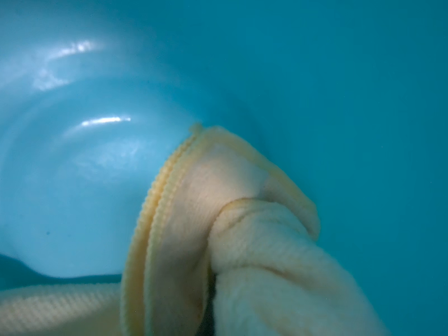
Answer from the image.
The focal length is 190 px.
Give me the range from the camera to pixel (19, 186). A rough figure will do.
7 centimeters
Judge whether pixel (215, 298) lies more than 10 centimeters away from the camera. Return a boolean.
false
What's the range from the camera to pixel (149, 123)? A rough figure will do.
7 centimeters
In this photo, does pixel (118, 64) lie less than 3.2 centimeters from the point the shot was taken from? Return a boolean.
false
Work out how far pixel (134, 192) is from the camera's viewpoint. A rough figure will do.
8 centimeters
